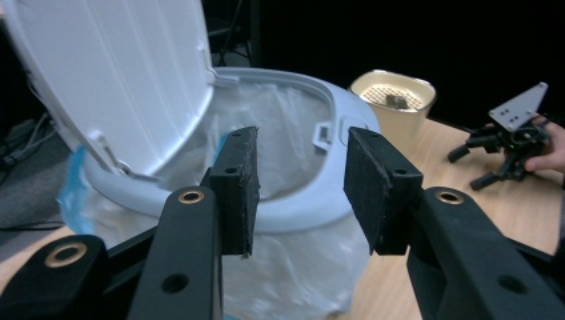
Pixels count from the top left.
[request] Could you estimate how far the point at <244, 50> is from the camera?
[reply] 2557 mm
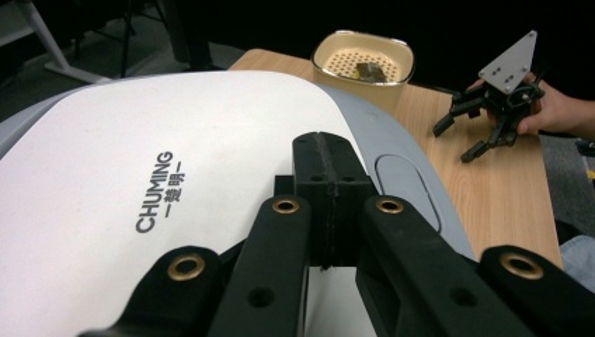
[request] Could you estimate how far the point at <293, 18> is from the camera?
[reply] 1213 mm
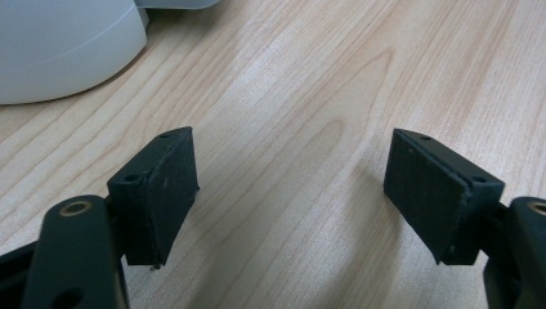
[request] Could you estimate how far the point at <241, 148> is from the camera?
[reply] 110 mm
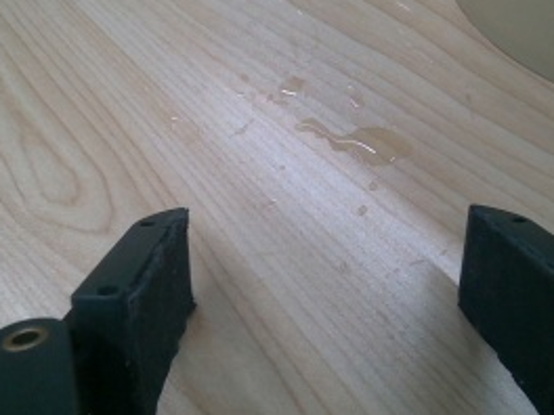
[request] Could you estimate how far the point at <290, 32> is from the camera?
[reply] 152 mm
